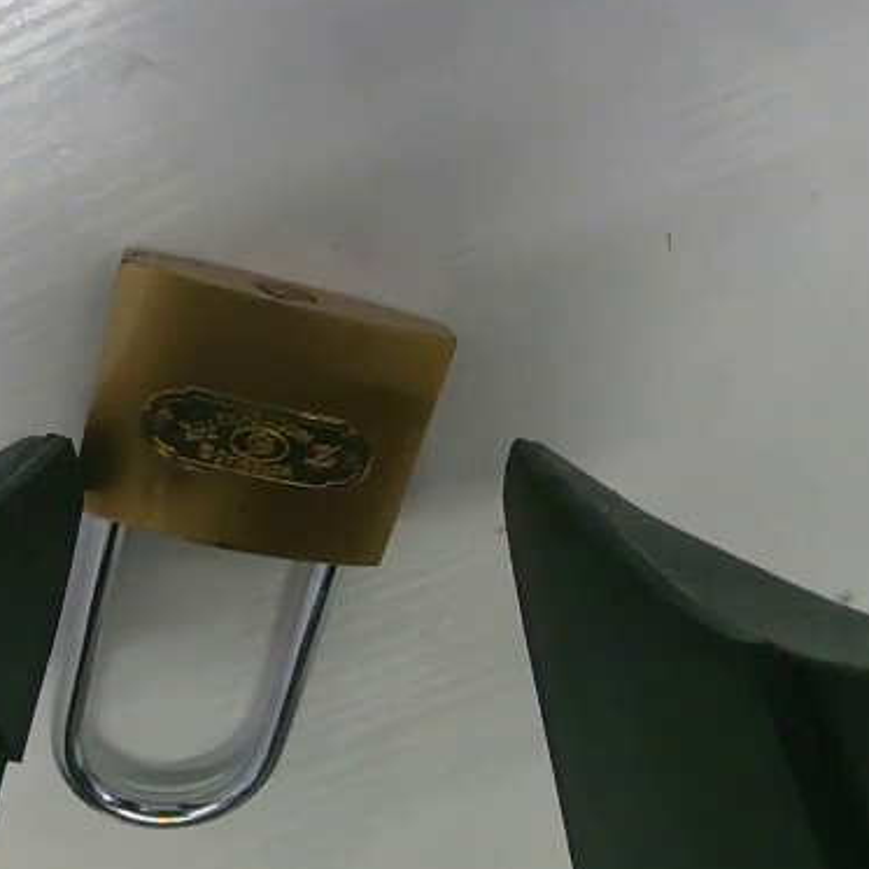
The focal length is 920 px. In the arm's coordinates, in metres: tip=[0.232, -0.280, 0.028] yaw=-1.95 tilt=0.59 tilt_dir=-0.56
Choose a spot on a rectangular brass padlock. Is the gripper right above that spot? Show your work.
Rectangular brass padlock: at (257, 420)
Going straight down, the gripper lands at: (274, 438)
Gap right in the image ≈ -0.003 m
Gap up in the image ≈ 0.003 m
Image right, in the arm's axes = (cos(yaw), sin(yaw)) = (cos(-1.95), sin(-1.95)) = (-0.370, -0.929)
Image up, in the arm's axes = (-sin(yaw), cos(yaw)) = (0.929, -0.370)
Move = gap right * image right + gap up * image up = -0.003 * (-0.370, -0.929) + 0.003 * (0.929, -0.370) = (0.004, 0.002) m
New position = tip + move = (0.232, -0.280) + (0.004, 0.002) = (0.236, -0.278) m
Distance to move = sqrt(0.004^2 + 0.002^2) = 0.004 m
Lined up (within 0.02 m)? 0.004 < 0.02, so yes
